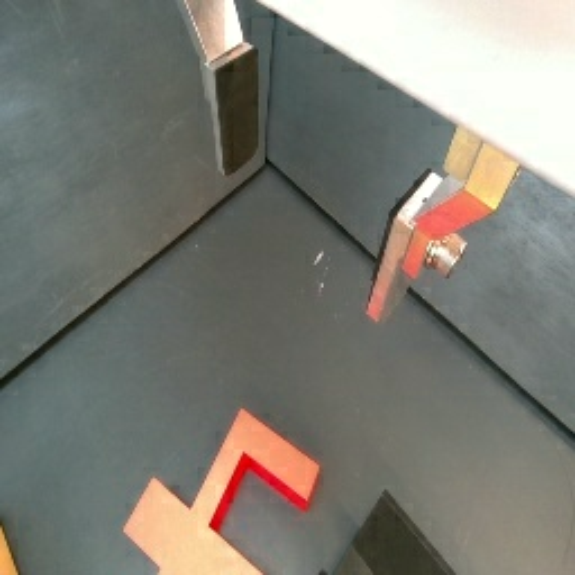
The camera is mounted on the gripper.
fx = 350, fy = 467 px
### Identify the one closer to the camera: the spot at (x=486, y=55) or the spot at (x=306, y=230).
The spot at (x=486, y=55)

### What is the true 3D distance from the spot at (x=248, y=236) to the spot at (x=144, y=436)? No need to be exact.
185 mm

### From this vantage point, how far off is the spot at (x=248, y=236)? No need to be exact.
391 mm

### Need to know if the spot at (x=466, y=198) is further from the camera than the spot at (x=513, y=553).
No

